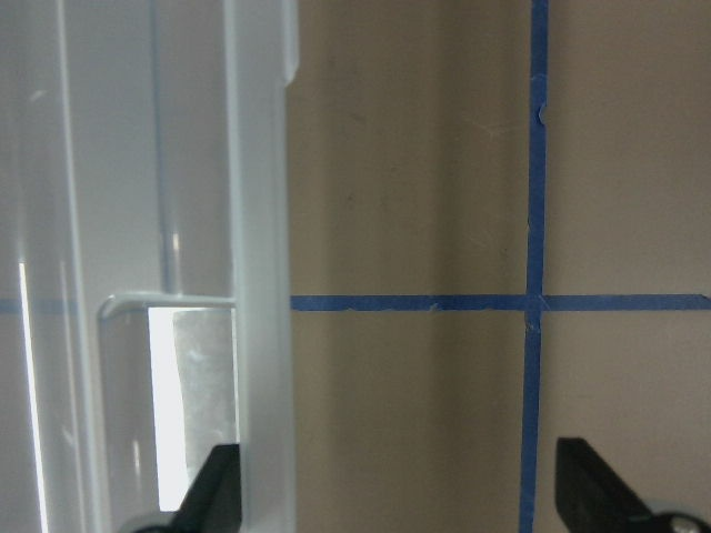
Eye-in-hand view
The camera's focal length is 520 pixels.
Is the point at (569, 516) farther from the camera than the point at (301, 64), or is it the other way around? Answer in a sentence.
The point at (301, 64) is more distant.
